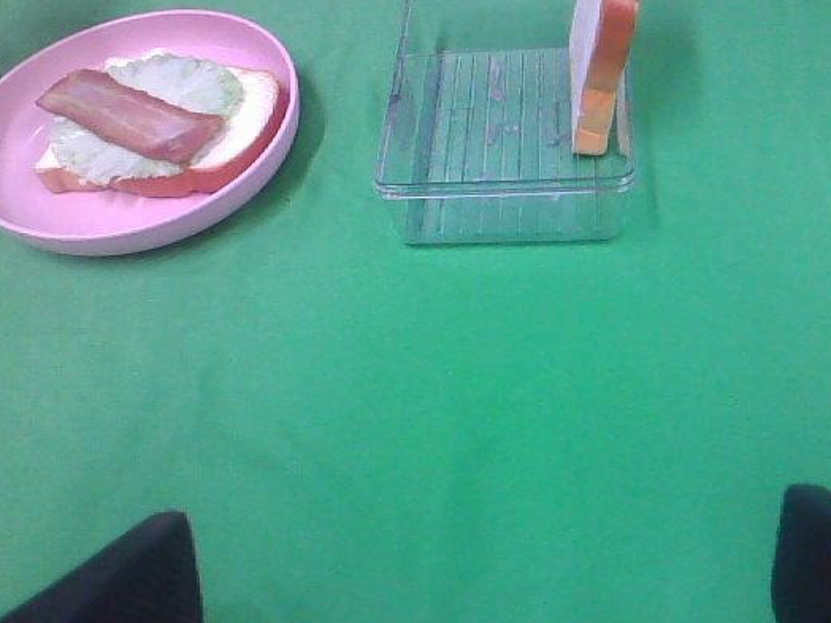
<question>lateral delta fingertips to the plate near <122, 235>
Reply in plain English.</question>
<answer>The side offset from the fingertips to the plate near <122, 235> works out to 17.8 cm to the left.</answer>
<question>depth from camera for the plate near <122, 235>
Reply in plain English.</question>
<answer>In camera coordinates, the plate near <122, 235> has a depth of 42.2 cm.</answer>
